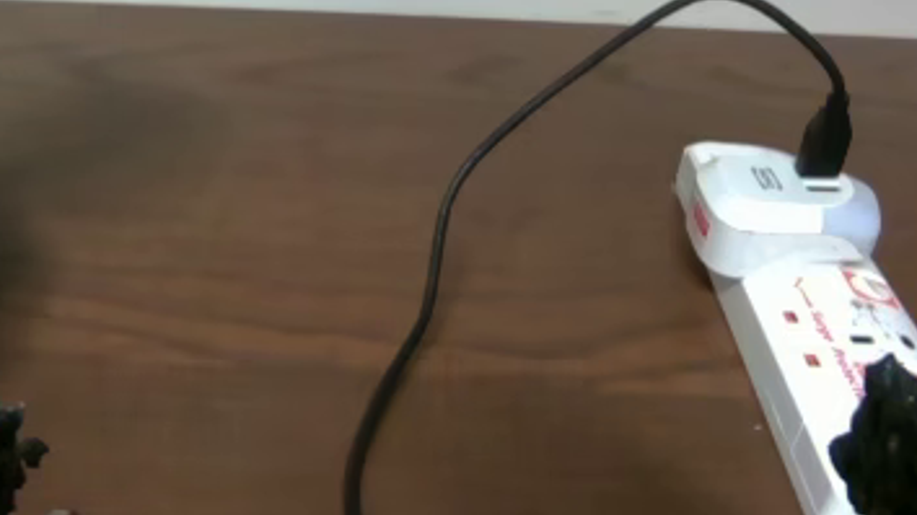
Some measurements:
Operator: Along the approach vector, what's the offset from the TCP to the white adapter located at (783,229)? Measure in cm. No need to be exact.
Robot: Approximately 22 cm.
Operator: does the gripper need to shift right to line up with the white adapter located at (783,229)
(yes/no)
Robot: Yes.
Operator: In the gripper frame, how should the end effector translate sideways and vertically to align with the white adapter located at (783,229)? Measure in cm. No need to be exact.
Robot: 15 cm right, 9 cm down.
